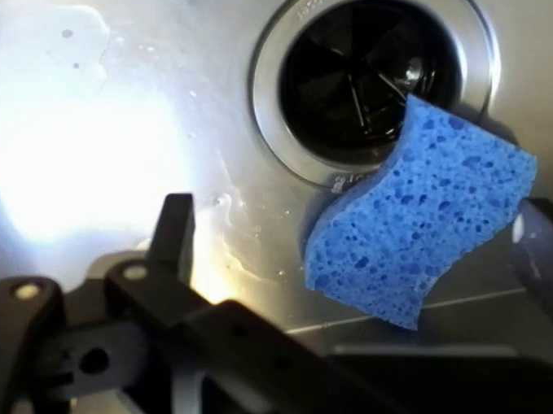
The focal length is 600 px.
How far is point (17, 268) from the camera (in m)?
0.326
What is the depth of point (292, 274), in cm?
33.5
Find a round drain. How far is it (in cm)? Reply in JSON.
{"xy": [375, 38], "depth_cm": 31.0}
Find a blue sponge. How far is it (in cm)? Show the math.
Location: (436, 203)
Endpoints: (350, 304), (482, 129)
Span in the image = sqrt((482 - 350)**2 + (304 - 129)**2) = 219 px
Actual span ~ 11.2 cm
Depth = focal length * actual span / span in the image = 600 * 11.2 / 219 = 30.7 cm
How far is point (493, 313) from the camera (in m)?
0.331
